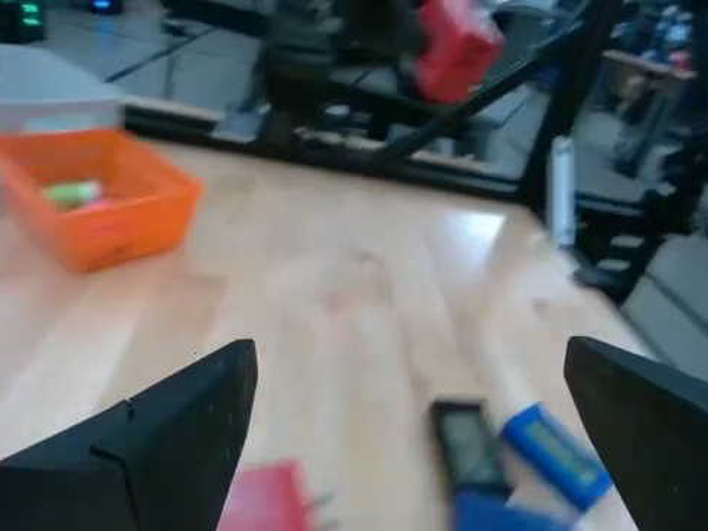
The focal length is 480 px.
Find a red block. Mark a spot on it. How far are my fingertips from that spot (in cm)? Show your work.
Where the fingertips would meet: pixel (409, 354), depth: about 11.0 cm
Red block: pixel (455, 64), depth: about 28.8 cm
Forward = object depth - fingertip depth = 28.8 - 11.0 = 17.8 cm
Right of the fingertips: about 4.4 cm
Down from the fingertips: about -14.4 cm
Total distance = sqrt(forward^2 + right^2 + down^2) = sqrt(17.8^2 + 4.4^2 + (-14.4)^2) = 23.3 cm
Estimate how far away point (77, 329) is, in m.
0.301
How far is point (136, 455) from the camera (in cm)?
6.1
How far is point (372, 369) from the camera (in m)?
0.329
